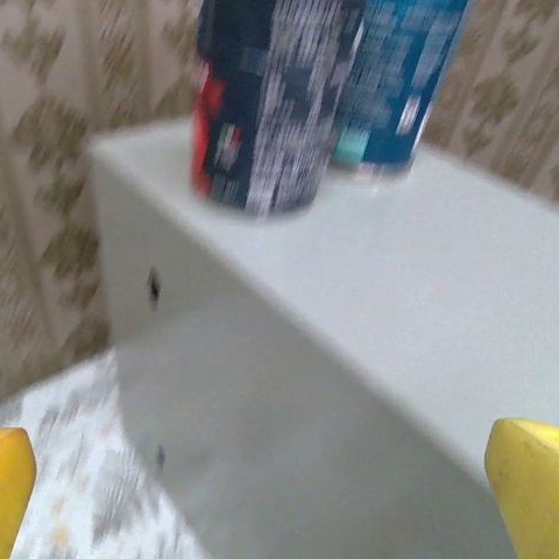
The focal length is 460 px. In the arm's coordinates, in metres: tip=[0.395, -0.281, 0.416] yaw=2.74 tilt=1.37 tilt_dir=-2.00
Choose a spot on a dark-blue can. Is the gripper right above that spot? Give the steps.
Dark-blue can: pixel (411, 35)
Going straight down, the gripper lands at: (241, 538)
Error right in the image ≈ 0.077 m
Error up in the image ≈ 0.203 m
Image right, in the arm's axes = (cos(yaw), sin(yaw)) = (cos(2.74), sin(2.74)) = (-0.920, 0.391)
Image up, in the arm's axes = (-sin(yaw), cos(yaw)) = (-0.391, -0.920)
Move = error right × image right + error up × image up = 0.077 × (-0.920, 0.391) + 0.203 × (-0.391, -0.920) = (-0.150, -0.157) m
Target = tip + move = (0.395, -0.281) + (-0.150, -0.157) = (0.245, -0.438) m
Distance to move = √((-0.150)² + (-0.157)²) = 0.217 m
Lined up (within 0.02 m)? 0.217 ≥ 0.02, so no
